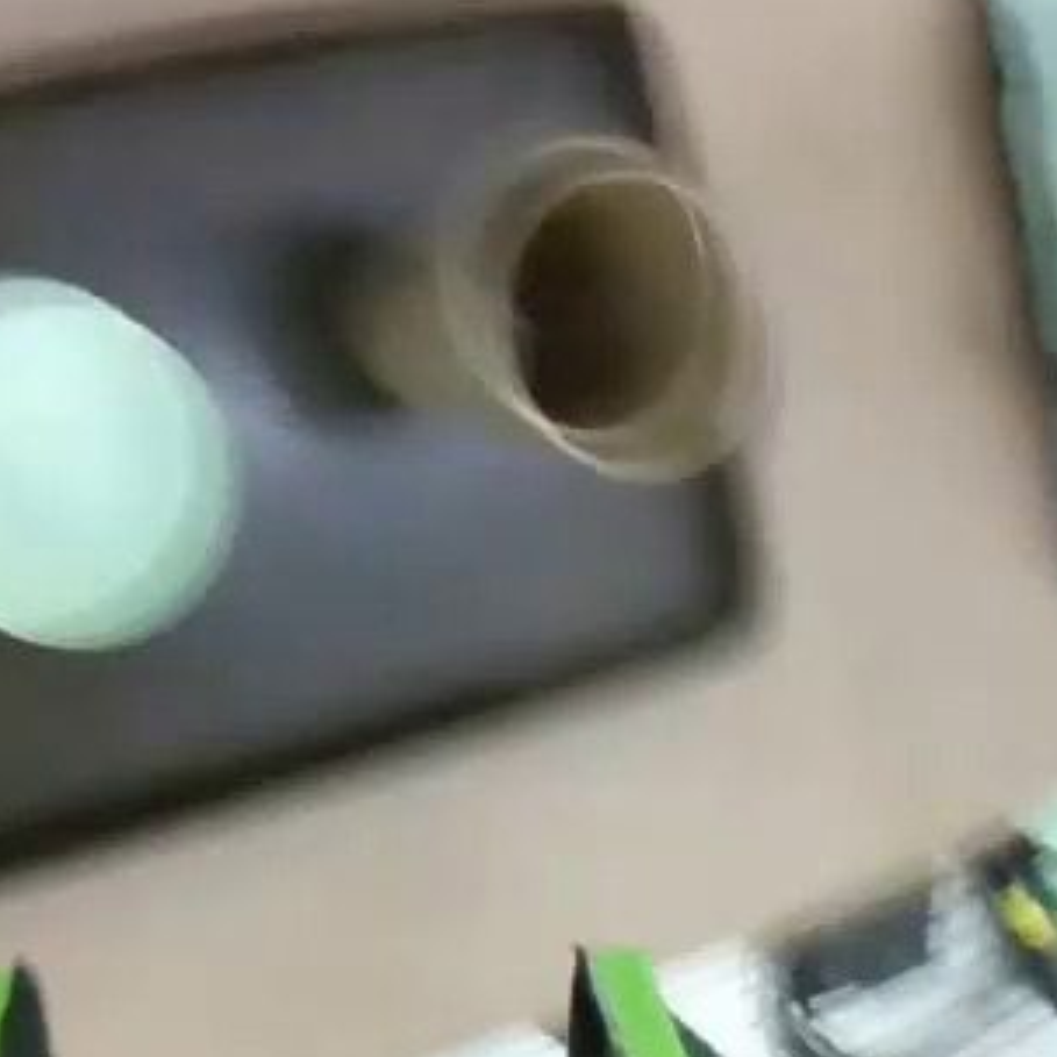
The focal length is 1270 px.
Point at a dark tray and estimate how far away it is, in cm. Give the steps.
Position in the image: (434, 570)
Edge pixels: (147, 58), (355, 749)
Apparent size = √((355 - 147)² + (749 - 58)²) = 722 px
Actual size ≈ 28.6 cm
Depth = focal length · actual size / apparent size = 1270 · 28.6 / 722 = 50.3 cm
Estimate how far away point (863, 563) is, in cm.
58.7
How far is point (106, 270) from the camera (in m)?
0.456
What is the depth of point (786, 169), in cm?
53.8
